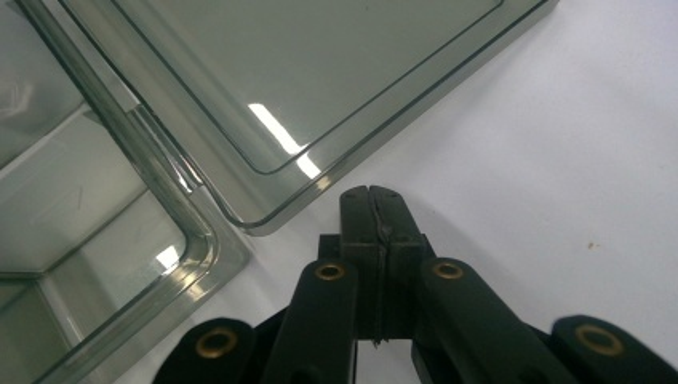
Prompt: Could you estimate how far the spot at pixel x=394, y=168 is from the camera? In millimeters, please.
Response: 119 mm.

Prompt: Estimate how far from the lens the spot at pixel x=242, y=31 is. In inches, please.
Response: 5.5 in.

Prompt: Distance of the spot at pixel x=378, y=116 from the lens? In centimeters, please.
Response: 12.3 cm.

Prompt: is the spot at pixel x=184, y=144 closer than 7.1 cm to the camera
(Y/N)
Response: N.

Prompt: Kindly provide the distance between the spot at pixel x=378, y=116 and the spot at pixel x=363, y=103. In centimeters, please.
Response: 0.7 cm.

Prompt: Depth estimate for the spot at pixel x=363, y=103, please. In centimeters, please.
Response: 12.6 cm.

